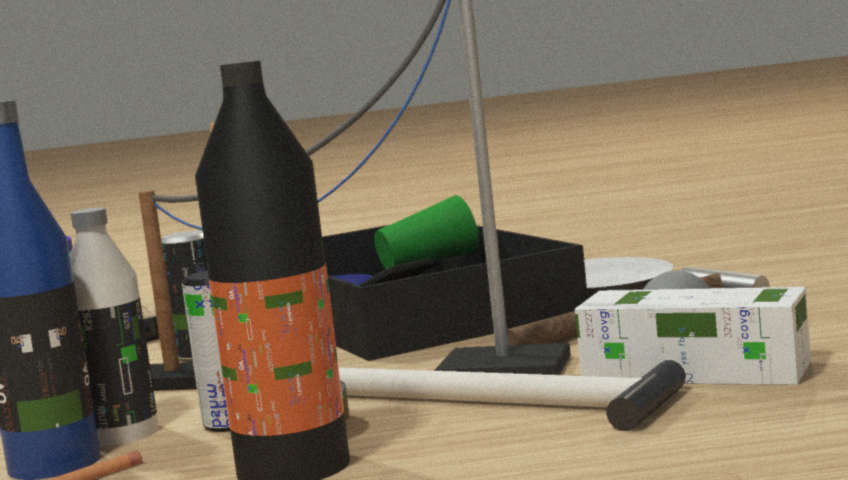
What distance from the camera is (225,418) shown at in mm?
1144

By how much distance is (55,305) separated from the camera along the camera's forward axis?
1067 mm

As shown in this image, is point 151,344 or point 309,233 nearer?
point 309,233

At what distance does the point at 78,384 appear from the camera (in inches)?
42.77

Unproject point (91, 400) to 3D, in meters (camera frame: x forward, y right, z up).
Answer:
(1.108, -0.275, -0.133)

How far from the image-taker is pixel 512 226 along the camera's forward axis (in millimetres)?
2116

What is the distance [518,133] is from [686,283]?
262.4cm

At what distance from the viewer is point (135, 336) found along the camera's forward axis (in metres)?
1.151

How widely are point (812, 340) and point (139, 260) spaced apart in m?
1.276

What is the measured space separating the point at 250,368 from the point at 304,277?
3.05 inches

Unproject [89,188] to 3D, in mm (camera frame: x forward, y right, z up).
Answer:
(3625, -905, 139)

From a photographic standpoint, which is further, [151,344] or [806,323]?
[151,344]

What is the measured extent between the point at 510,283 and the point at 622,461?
1.503 ft

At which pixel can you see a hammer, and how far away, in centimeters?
(527, 389), 111.5 centimeters

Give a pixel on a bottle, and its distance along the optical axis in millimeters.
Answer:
[112, 333], 1136 millimeters

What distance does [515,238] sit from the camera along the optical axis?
5.124 feet

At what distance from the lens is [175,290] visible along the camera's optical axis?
1416 mm

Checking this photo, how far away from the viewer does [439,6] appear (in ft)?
3.939
